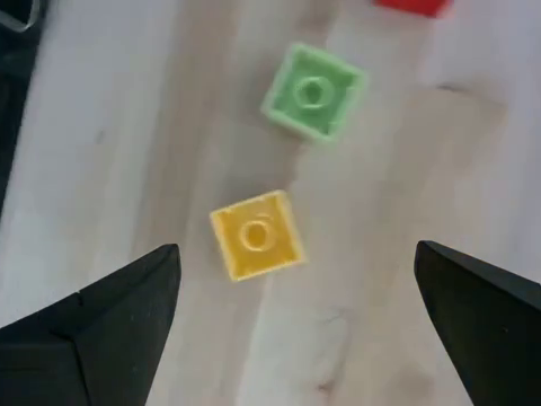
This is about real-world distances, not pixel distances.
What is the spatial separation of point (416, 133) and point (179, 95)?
116 millimetres

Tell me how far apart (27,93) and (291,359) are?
188 millimetres

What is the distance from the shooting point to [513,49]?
169 millimetres

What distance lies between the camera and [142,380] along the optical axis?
82 mm

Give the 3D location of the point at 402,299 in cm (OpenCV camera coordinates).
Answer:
(6.3, 4.6, 17.5)

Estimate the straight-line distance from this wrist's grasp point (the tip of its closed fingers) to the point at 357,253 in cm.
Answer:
7.4

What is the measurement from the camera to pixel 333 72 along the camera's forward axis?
15.5 centimetres

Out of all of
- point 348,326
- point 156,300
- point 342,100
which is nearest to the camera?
point 156,300

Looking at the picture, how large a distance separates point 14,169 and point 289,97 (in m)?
0.146

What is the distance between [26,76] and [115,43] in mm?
49

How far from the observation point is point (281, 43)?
177 mm

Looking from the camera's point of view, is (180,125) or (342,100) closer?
(342,100)

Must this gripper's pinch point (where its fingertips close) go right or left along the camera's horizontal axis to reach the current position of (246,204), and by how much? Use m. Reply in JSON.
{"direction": "left", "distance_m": 0.021}

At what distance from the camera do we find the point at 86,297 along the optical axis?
0.072 meters

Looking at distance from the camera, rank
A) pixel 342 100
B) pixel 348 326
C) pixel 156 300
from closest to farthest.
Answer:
pixel 156 300 < pixel 342 100 < pixel 348 326

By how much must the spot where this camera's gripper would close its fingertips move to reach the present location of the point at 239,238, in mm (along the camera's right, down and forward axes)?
(-24, -3, 49)

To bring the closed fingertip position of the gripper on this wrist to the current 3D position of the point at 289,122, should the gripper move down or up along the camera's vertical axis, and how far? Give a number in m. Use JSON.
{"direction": "up", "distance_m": 0.052}

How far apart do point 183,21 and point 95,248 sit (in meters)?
0.121

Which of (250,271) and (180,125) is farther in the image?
(180,125)

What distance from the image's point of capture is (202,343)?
0.182m

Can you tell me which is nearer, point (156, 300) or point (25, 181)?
point (156, 300)

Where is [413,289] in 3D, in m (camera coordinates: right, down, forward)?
(0.068, 0.041, 0.175)

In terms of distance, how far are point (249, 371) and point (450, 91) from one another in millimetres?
165

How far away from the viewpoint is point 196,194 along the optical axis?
0.594 feet

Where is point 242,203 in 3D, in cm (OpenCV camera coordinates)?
(-1.2, 0.0, 15.7)

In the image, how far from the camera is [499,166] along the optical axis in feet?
0.559

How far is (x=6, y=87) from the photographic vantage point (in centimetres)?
18.5
